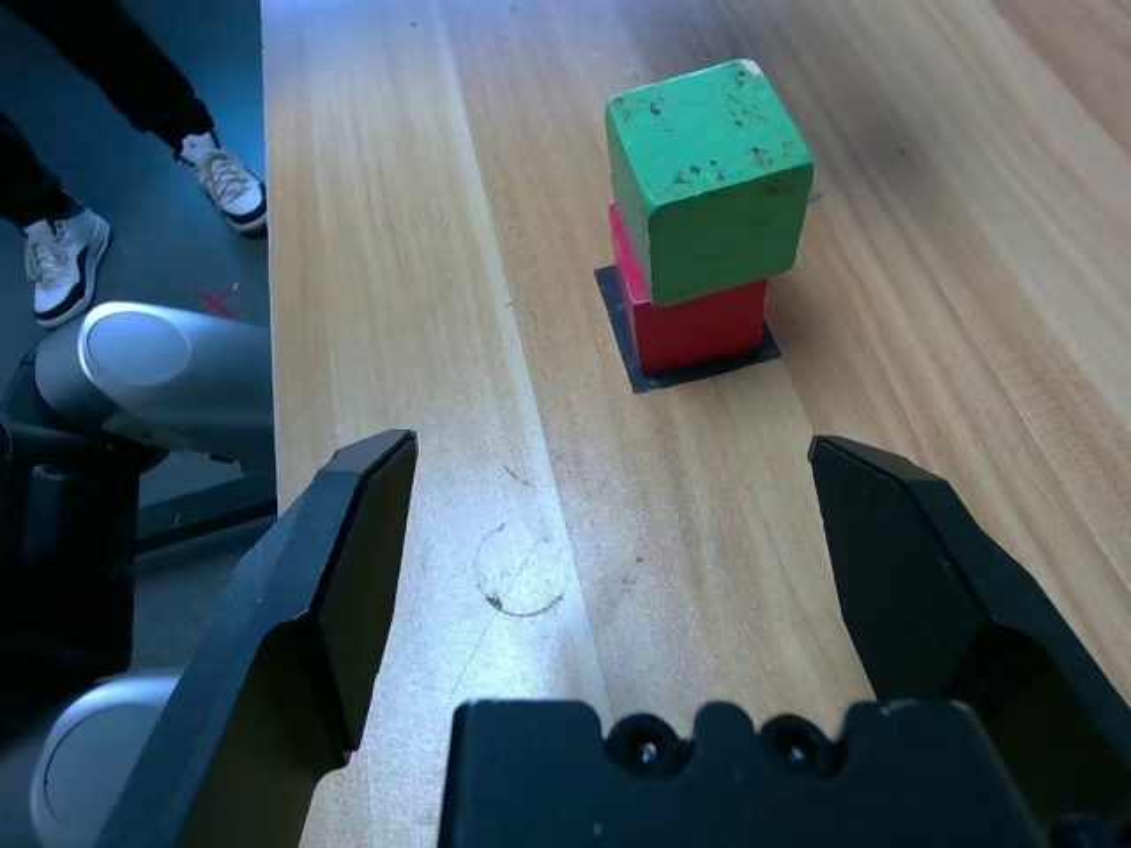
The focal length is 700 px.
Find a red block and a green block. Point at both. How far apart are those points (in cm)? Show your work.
Red block: pixel (709, 327), depth ≈ 20.8 cm
Green block: pixel (709, 154), depth ≈ 16.2 cm
Offset across the image ≈ 3.6 cm
Depth offset = 20.8 − 16.2 = 4.6 cm
Distance = √(offset across the image² + depth offset²) = √(3.6² + 4.6²) = 5.8 cm
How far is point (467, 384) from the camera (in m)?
0.237
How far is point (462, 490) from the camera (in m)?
0.219
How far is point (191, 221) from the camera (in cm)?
157.6
